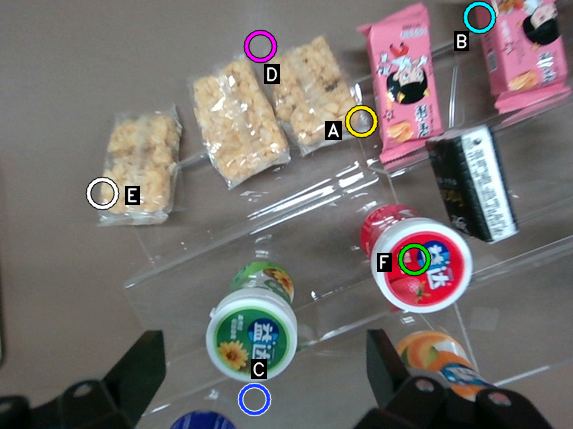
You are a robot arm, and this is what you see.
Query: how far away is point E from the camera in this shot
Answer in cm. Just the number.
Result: 31.4
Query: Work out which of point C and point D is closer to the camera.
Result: point D
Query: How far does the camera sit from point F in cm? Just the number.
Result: 19.6
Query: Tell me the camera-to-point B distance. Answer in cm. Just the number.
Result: 29.9
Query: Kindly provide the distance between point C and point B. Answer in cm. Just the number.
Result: 45.0
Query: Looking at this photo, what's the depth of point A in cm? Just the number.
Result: 29.6
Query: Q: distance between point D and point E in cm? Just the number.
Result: 20.9
